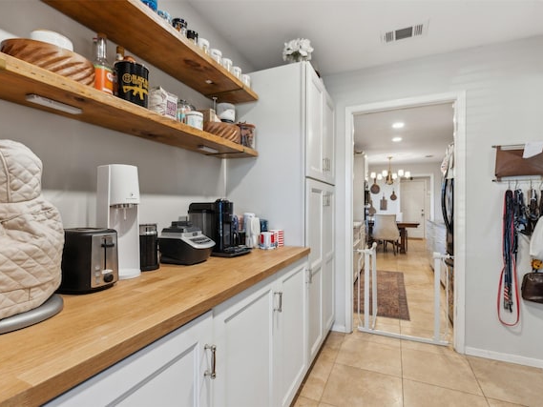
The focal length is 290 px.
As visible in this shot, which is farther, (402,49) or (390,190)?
(390,190)

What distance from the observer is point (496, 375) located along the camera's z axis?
2.14 meters

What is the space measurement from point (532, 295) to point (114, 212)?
281 centimetres

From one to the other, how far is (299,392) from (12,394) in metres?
1.81

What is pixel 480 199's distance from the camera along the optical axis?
7.83ft

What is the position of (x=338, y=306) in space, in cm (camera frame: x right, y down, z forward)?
(64, 99, 284)

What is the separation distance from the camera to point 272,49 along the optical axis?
7.76 feet

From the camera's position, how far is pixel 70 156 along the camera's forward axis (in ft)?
3.77

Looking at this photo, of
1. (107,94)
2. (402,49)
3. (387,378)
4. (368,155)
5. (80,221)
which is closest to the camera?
(107,94)

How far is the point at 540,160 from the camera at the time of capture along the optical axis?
2198mm

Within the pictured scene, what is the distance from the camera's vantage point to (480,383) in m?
2.03

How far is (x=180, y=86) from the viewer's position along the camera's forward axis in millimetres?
1756

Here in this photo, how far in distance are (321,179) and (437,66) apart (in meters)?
1.42

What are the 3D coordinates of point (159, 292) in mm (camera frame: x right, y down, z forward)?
(-365, 289, 941)

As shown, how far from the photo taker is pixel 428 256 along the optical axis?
6.55m

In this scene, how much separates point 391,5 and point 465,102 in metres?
1.06

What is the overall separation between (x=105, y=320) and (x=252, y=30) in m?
2.10

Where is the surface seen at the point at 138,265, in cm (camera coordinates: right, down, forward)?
(-54, 25, 116)

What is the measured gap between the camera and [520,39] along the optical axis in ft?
7.50

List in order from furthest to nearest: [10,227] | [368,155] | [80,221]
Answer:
[368,155] > [80,221] > [10,227]

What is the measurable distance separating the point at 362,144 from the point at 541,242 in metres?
4.28

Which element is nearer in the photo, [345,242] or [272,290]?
[272,290]

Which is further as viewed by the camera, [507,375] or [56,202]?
[507,375]
